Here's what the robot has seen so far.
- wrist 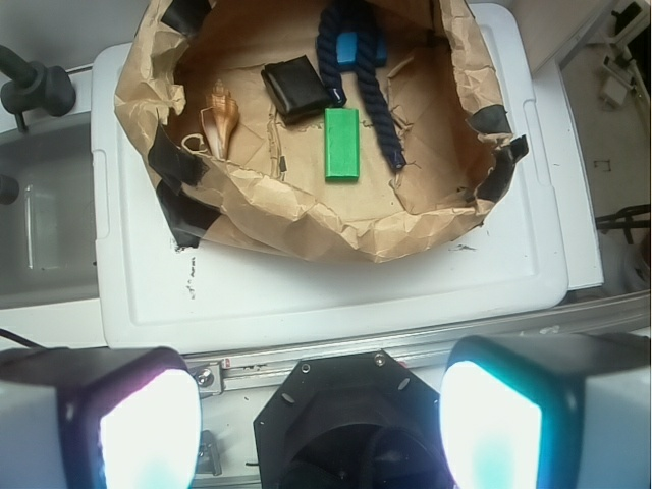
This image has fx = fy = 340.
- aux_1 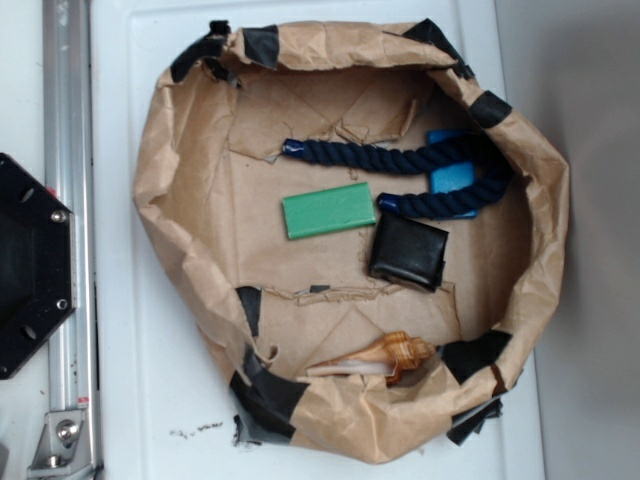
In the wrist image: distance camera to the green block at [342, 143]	285 millimetres
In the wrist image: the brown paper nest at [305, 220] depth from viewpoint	185 millimetres
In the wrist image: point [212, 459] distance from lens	263 millimetres
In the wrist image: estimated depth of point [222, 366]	279 millimetres
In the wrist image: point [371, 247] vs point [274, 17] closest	point [371, 247]
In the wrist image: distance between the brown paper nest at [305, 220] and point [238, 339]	145 millimetres
